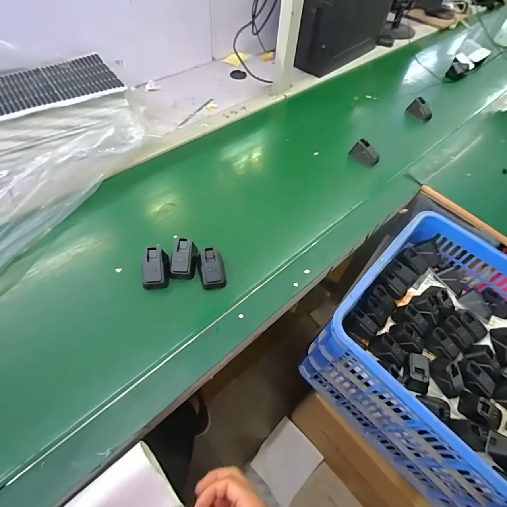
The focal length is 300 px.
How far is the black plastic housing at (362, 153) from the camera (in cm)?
72.6
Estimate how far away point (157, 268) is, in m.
0.490
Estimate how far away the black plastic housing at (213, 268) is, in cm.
50.9
